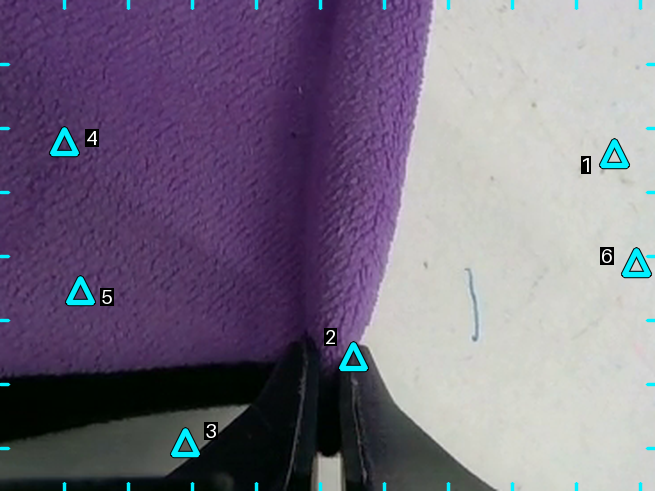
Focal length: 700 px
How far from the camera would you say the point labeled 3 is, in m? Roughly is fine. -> 0.16
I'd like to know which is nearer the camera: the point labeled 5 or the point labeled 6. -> point labeled 5
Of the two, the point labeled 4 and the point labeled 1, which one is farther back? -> point labeled 1
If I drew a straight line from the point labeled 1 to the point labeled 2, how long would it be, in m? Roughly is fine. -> 0.17
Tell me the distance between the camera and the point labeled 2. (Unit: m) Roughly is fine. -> 0.14
